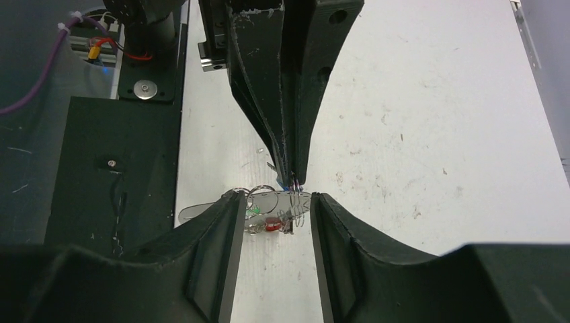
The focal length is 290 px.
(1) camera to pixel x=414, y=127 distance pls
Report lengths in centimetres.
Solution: 49.5 cm
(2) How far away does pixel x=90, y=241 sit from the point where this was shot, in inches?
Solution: 12.8 in
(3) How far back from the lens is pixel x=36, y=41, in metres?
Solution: 0.377 m
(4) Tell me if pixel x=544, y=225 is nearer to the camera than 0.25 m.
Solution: Nope
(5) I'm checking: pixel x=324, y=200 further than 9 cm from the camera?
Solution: Yep
